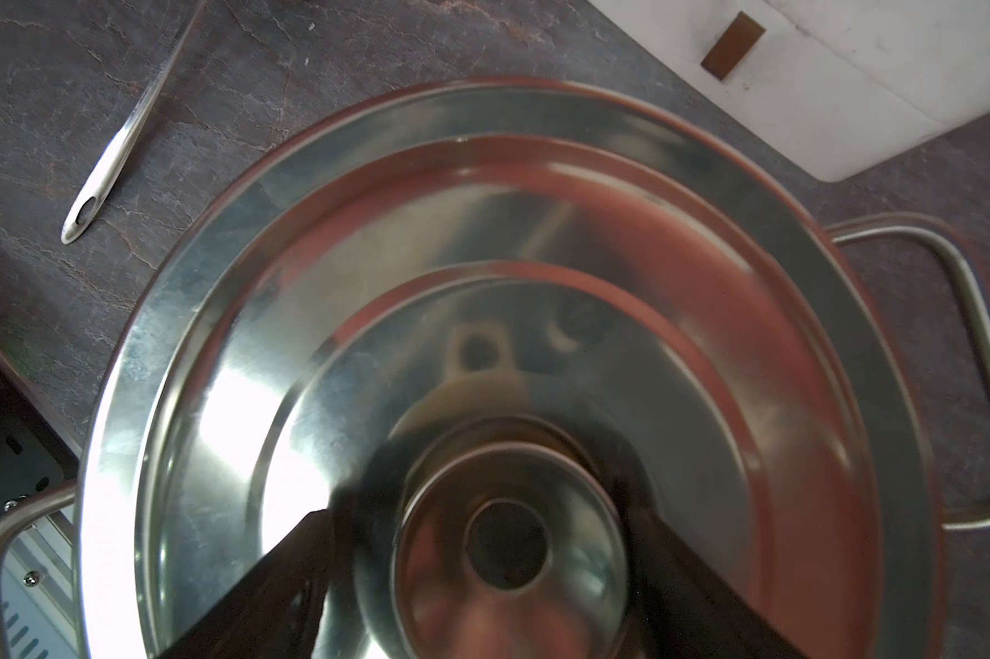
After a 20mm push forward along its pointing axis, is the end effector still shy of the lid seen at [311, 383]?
Yes
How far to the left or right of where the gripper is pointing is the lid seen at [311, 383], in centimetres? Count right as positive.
-5
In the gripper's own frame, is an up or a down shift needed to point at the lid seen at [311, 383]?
up
